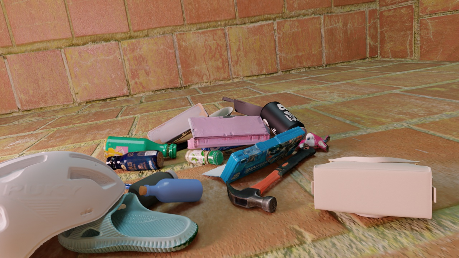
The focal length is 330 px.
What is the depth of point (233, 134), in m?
0.917
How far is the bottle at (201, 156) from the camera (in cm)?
92.2
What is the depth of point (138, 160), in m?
0.912
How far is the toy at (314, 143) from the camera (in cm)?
92.3
